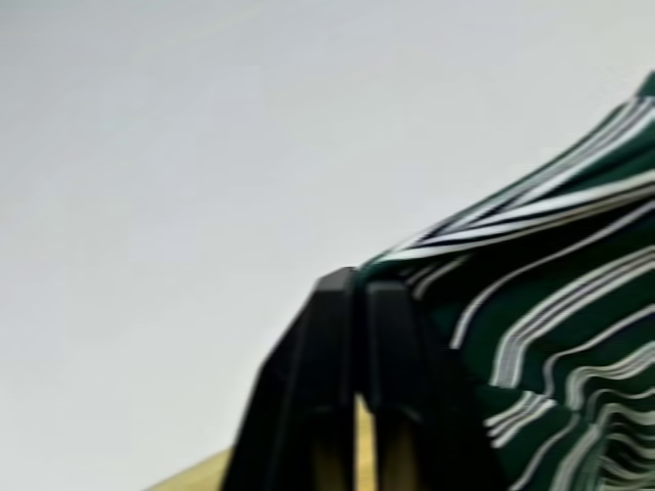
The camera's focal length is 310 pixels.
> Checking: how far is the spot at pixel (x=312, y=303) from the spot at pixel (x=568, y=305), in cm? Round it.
7
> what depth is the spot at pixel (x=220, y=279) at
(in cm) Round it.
45
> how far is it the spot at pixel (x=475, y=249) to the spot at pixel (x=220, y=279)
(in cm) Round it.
42
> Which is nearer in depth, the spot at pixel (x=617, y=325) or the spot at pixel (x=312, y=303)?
spot at pixel (x=312, y=303)
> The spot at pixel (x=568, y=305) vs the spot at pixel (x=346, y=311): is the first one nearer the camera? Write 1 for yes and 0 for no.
0
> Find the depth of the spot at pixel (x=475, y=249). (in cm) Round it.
8
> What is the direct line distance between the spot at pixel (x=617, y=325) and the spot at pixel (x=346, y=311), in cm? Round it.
9
